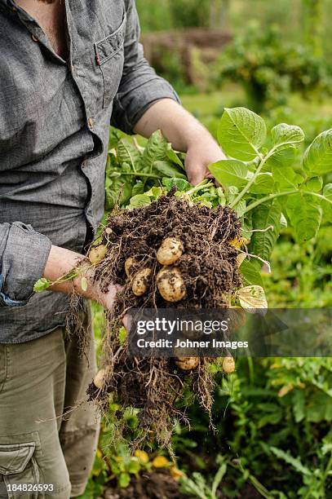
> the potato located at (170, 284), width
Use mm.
roughly 49 mm
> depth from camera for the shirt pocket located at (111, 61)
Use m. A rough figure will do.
roughly 1.52 m
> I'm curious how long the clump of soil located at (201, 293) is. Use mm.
roughly 346 mm
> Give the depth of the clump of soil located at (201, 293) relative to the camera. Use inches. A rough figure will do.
roughly 51 in
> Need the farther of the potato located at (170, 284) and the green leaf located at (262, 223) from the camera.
the green leaf
